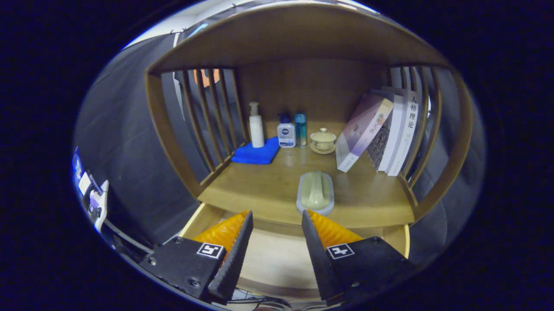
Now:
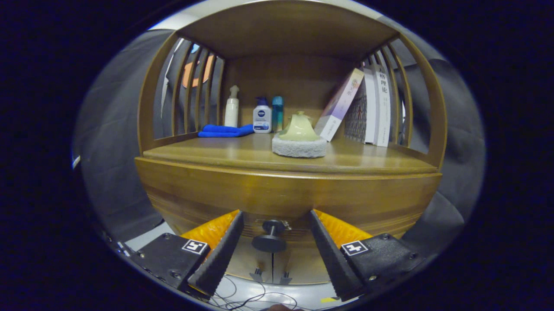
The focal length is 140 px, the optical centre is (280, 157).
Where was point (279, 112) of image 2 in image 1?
[302, 127]
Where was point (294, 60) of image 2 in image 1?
[313, 65]
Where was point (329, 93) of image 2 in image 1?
[353, 104]
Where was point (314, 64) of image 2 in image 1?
[337, 69]
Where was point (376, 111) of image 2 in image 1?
[395, 145]
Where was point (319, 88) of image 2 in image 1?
[343, 100]
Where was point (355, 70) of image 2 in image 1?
[384, 100]
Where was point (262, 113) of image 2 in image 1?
[286, 131]
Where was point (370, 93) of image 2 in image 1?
[394, 128]
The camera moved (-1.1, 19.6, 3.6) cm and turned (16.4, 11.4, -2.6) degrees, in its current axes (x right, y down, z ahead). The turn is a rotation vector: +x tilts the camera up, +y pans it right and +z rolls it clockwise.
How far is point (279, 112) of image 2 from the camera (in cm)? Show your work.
In image 1: (302, 127)
Lens distortion: too large to triangulate
Depth ~ 44.0 cm
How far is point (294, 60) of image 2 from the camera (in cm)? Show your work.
In image 1: (313, 65)
Lens distortion: too large to triangulate
Depth ~ 39.0 cm
